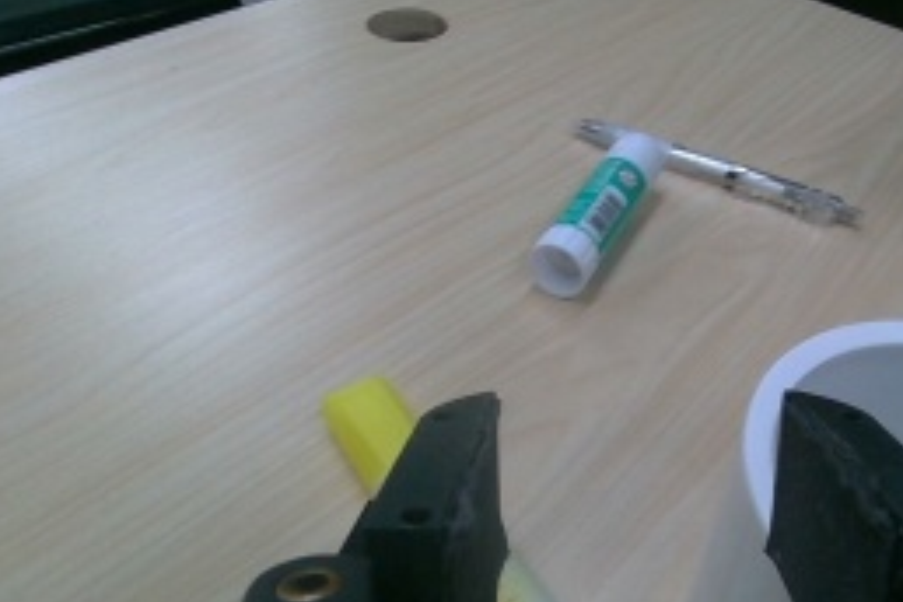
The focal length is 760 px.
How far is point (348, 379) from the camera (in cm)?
27.3
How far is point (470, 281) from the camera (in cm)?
31.2
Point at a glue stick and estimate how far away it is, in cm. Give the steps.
Location: (575, 243)
Edge pixels: (575, 197), (622, 228)
Size in the image = √((622 − 575)² + (228 − 197)²) = 56 px
Physical size ≈ 2.3 cm
Depth = focal length × physical size / size in the image = 760 × 2.3 / 56 = 31.2 cm
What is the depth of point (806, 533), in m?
0.094
